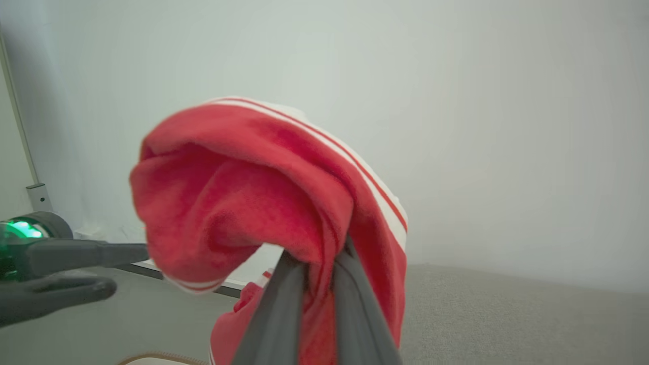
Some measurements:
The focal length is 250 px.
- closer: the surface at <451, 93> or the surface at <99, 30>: The surface at <451, 93>
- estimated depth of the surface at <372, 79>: 53 centimetres
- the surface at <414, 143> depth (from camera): 55 centimetres
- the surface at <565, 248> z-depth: 53 centimetres
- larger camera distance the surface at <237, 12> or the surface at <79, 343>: The surface at <79, 343>
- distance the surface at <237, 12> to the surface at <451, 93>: 52 centimetres
